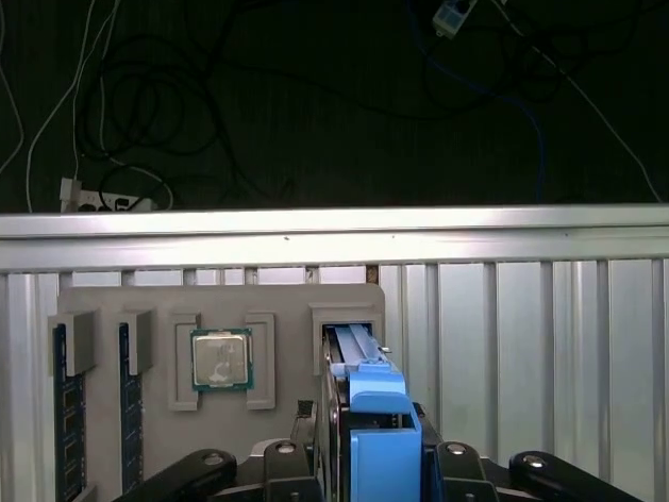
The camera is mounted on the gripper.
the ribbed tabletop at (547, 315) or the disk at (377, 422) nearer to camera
The disk is closest.

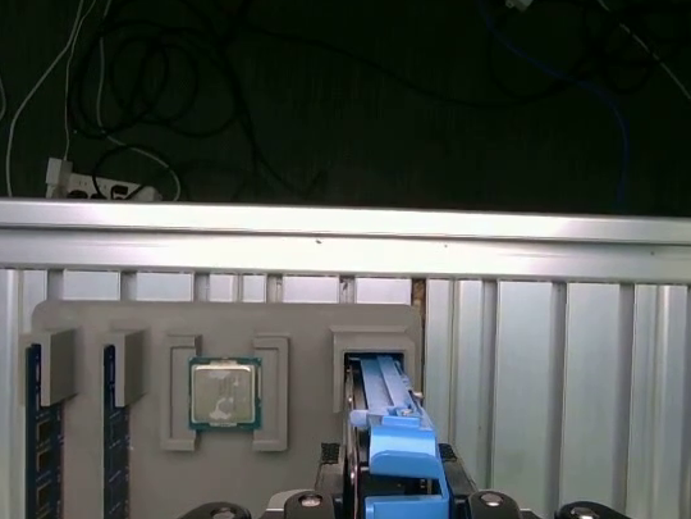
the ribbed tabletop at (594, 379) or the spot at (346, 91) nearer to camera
The ribbed tabletop at (594, 379) is closest.

